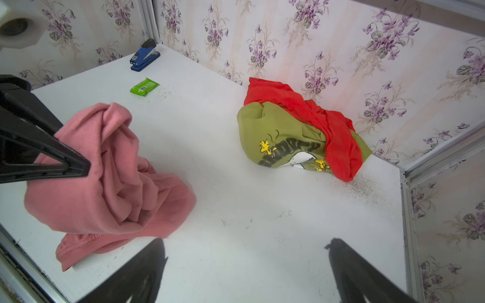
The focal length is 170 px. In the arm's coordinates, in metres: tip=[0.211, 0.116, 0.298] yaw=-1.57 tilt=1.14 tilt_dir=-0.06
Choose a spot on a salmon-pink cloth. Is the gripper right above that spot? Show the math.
Salmon-pink cloth: pixel (127, 202)
Spot straight below the gripper: (221, 280)
Offset right in the image ≈ -0.120 m
Offset up in the image ≈ 0.057 m
Image right, in the arm's axes = (cos(yaw), sin(yaw)) = (cos(-1.57), sin(-1.57)) = (0.001, -1.000)
Image up, in the arm's axes = (-sin(yaw), cos(yaw)) = (1.000, 0.001)
Move = offset right × image right + offset up × image up = -0.120 × (0.001, -1.000) + 0.057 × (1.000, 0.001) = (0.057, 0.120) m
New position = tip + move = (0.211, 0.116) + (0.057, 0.120) = (0.268, 0.236) m
Distance to move = √(0.057² + 0.120²) = 0.133 m
Lined up (within 0.02 m)? 0.133 ≥ 0.02, so no
